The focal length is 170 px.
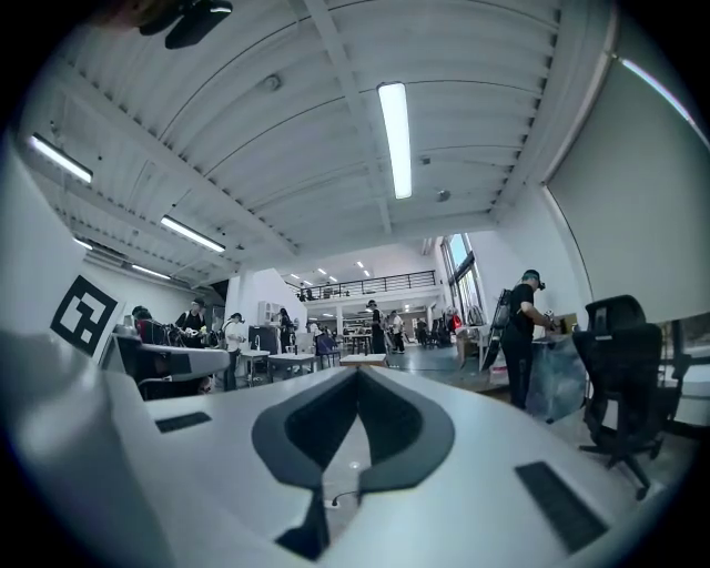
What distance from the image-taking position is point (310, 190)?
1.855 meters

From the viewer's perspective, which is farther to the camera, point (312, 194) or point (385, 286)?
point (385, 286)

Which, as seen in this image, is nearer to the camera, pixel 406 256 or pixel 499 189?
pixel 499 189

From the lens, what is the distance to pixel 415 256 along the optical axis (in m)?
5.323

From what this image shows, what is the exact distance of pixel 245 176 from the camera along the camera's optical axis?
148.3 cm

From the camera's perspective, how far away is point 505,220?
6.672 feet

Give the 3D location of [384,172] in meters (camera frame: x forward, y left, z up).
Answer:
(1.677, -0.294, 1.294)

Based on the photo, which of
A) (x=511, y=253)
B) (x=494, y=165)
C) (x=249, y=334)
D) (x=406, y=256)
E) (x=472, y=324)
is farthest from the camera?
(x=406, y=256)

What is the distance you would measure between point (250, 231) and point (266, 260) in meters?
0.937

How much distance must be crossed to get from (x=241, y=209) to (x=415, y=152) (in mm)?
2262

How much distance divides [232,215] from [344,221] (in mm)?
1627

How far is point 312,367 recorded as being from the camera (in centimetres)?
259.4

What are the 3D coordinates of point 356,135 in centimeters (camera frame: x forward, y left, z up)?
(125.4, 1.7, 140.6)

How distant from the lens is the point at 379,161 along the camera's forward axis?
5.052ft

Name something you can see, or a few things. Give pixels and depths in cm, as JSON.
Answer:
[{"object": "long ceiling light", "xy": [396, 140], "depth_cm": 107.6}]

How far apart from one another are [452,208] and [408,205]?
0.731m

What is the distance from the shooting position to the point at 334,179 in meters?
1.737

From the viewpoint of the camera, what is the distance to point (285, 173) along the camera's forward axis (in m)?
1.568
